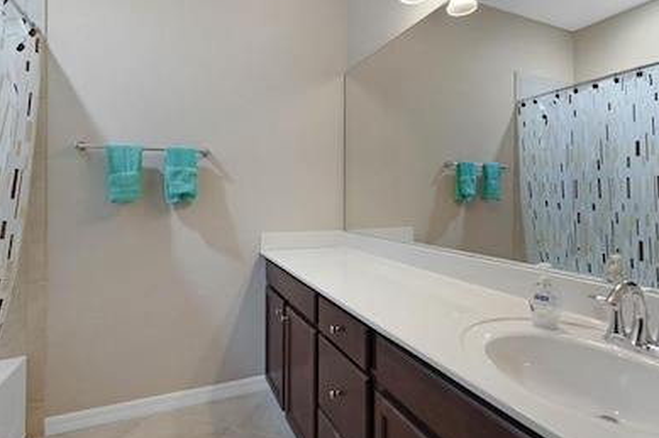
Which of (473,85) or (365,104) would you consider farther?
(365,104)

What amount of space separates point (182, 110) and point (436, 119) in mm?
1326

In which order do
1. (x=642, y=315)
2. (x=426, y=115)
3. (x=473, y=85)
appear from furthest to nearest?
(x=426, y=115), (x=473, y=85), (x=642, y=315)

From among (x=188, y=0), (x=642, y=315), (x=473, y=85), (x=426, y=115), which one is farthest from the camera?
(x=188, y=0)

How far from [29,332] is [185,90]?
4.49 feet

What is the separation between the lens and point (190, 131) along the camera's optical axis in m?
2.10

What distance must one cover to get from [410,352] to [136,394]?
177cm

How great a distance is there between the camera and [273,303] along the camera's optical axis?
2.11 metres

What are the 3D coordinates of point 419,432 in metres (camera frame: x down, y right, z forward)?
(0.47, 0.20, 0.89)

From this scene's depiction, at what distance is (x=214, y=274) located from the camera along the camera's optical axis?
86.8 inches

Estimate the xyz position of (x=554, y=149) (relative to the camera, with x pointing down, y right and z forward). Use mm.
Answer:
(-224, 716, 1184)

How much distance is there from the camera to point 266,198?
228 centimetres

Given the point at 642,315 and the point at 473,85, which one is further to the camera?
the point at 473,85

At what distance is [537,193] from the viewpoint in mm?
1245

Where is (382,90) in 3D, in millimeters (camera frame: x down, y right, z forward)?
(-704, 291, 2054)

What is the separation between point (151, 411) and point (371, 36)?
233cm

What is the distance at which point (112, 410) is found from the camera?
205 cm

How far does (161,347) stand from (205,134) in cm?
115

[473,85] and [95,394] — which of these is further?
[95,394]

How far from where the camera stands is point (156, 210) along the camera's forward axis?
2077 millimetres

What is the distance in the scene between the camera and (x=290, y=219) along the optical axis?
2.35 metres

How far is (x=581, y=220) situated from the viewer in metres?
1.11

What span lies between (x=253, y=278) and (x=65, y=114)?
4.07 ft
